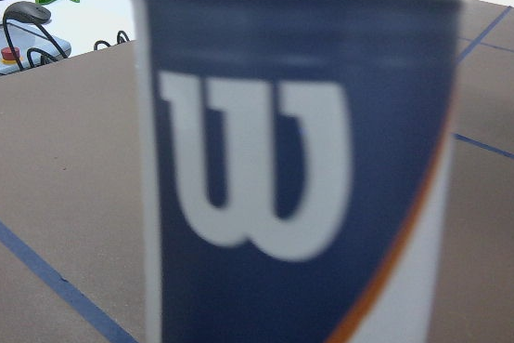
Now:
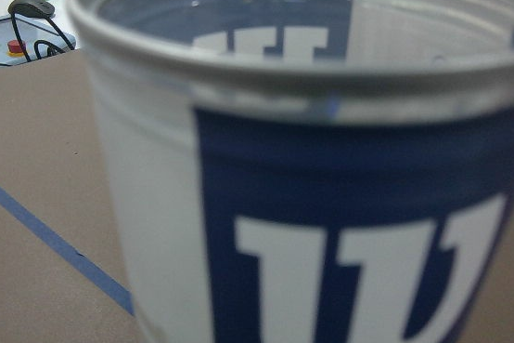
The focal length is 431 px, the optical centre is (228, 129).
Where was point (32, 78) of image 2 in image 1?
[23, 88]
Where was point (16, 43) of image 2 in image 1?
[8, 50]
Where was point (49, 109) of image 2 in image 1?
[39, 121]
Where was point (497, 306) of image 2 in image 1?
[500, 334]
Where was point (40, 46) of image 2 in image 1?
[33, 53]
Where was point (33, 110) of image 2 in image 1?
[22, 122]
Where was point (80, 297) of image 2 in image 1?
[62, 328]
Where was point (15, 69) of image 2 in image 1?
[6, 78]
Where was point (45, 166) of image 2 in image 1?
[32, 184]
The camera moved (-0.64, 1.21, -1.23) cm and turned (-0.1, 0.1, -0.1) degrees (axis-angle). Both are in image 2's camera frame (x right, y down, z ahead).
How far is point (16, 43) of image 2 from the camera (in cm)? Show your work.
Same point in image 1: (8, 50)
Lens distortion: small
With the camera's turn undone = (8, 50) rotated by (0.1, -0.1, 0.1) degrees = (7, 49)
Parallax in x = 7 - 16 = -9 px, too small to triangulate
Depth ≈ 74.7 cm
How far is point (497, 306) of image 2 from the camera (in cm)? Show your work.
Same point in image 1: (500, 334)
Lens distortion: small
With the camera's turn undone = (500, 334) rotated by (0.1, -0.1, 0.1) degrees = (498, 333)
Parallax in y = 333 - 306 = 27 px
Pixels from centre = 333 - 129 = 204 px
Depth = (focal length × move down - pixels from centre × move ahead) / parallax = (431 × 1.21 - 204 × (-1.23)) / 27 = (521.51 - (-250.92)) / 27 = 772.43 / 27 = 28.6 cm
